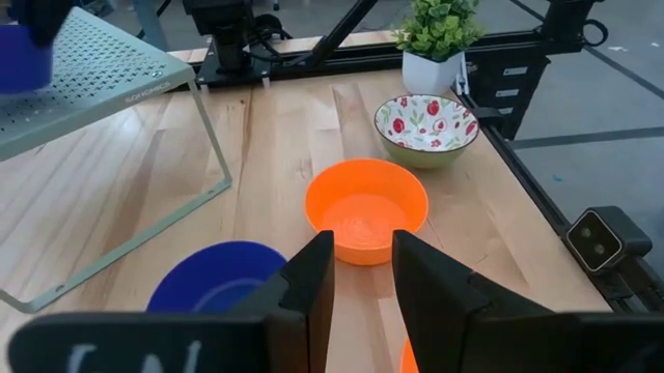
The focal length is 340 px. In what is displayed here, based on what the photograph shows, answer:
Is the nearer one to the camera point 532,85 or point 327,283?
point 327,283

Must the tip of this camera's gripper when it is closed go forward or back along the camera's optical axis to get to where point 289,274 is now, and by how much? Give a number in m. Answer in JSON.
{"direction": "back", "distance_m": 0.035}

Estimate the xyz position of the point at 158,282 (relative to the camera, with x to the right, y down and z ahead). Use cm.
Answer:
(-17.0, 8.9, 32.1)

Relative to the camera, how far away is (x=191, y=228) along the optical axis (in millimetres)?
367

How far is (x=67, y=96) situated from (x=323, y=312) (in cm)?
31.7

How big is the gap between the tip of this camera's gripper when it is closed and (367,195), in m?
0.272

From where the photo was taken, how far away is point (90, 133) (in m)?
0.510

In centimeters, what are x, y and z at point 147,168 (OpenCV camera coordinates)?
(-24.8, -2.8, 44.3)

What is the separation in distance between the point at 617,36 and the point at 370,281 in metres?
3.361

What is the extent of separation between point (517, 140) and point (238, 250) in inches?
71.13

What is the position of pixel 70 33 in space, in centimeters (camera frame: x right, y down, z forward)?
(-30.5, -18.0, 38.4)

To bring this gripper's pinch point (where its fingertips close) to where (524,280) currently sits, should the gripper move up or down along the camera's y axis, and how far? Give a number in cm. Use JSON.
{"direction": "down", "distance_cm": 6.4}

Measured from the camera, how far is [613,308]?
28.1 centimetres

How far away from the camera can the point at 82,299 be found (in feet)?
1.023

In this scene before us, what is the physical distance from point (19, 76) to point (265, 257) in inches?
9.37

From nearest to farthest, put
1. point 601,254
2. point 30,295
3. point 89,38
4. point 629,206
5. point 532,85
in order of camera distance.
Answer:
1. point 601,254
2. point 30,295
3. point 89,38
4. point 532,85
5. point 629,206

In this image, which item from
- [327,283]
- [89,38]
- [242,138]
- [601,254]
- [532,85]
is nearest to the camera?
[327,283]

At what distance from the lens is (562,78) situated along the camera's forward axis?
216.6 centimetres

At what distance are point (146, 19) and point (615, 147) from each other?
2.576 meters

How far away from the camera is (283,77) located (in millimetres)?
592

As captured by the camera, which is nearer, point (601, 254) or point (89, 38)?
point (601, 254)

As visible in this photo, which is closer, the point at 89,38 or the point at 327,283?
the point at 327,283

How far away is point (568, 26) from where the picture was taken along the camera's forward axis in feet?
1.951

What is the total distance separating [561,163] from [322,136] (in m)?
1.588

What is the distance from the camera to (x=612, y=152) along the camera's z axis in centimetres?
163.9

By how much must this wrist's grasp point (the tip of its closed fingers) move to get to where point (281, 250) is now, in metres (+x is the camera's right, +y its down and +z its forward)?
(-0.064, 0.042, 0.231)

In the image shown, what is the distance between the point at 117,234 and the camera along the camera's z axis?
0.366 metres
